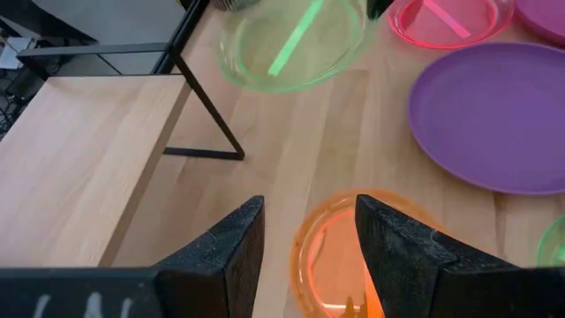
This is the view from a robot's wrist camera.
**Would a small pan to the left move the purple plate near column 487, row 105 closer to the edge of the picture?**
Yes

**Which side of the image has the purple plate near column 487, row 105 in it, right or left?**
Right

